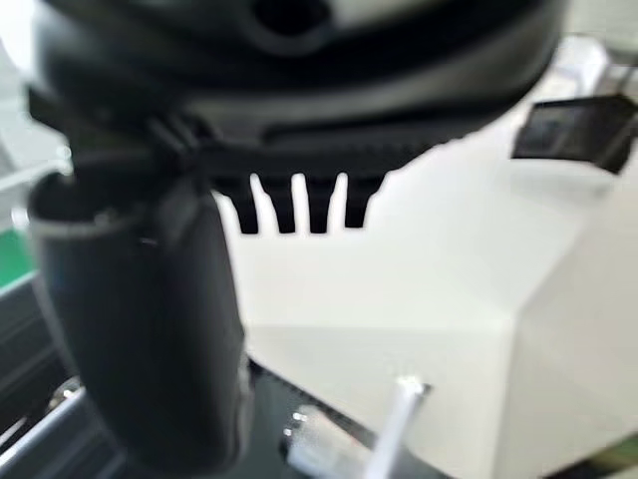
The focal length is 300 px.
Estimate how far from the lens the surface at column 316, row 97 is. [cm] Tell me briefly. Depth: 4.8 cm.
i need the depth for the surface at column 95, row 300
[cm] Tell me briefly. Approximately 4.5 cm.
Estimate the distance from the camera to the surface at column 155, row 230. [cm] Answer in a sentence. I'd say 4.5 cm.
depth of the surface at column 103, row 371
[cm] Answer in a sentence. I'd estimate 5.4 cm.
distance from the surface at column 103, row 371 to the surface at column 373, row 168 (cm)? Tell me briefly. Around 7.2 cm, point to point.
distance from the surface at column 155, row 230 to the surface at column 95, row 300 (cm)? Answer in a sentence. I'd say 1.4 cm.
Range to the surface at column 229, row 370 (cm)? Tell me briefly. About 7.3 cm.
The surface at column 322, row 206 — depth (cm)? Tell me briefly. Approximately 12.9 cm.
